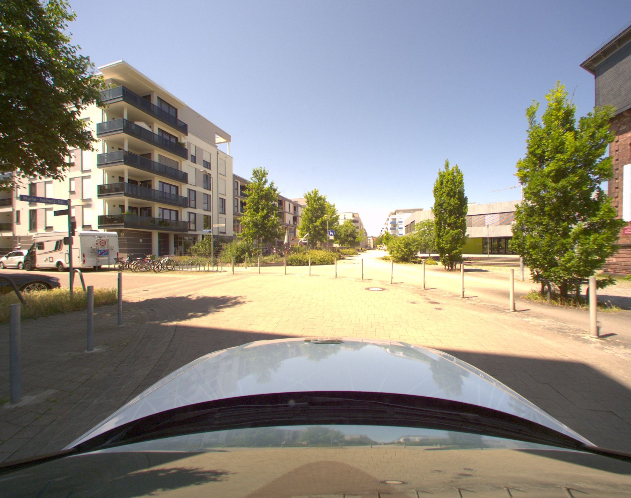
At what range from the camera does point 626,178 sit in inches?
667

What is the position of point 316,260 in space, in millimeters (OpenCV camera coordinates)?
(135, 1020, 20827)

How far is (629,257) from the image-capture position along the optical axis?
1667cm

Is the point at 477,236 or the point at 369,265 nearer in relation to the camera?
the point at 369,265

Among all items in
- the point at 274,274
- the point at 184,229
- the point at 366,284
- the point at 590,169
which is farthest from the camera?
the point at 184,229

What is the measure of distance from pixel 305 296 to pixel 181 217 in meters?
26.2

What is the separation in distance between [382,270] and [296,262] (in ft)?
25.2

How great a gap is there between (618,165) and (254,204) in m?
29.2

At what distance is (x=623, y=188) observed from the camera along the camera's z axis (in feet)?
56.3

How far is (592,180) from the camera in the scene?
221 inches

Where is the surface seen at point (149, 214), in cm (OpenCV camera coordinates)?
(-1878, -391, 2724)

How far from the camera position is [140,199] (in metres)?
23.0

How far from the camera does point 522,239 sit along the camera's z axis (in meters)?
6.50

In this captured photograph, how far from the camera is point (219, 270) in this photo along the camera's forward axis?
1502cm

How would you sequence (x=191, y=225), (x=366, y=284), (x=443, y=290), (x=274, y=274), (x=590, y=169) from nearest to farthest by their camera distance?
(x=590, y=169) → (x=443, y=290) → (x=366, y=284) → (x=274, y=274) → (x=191, y=225)

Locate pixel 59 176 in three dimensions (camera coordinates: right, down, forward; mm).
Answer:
(-7279, -2044, 6891)

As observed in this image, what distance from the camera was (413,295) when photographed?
717cm

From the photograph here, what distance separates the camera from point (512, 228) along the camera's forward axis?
21.7 ft

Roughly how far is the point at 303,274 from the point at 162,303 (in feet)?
24.0

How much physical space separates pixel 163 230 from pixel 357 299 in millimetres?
25875

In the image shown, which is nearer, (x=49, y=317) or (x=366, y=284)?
(x=49, y=317)

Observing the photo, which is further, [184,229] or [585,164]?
[184,229]

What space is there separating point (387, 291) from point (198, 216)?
95.7ft
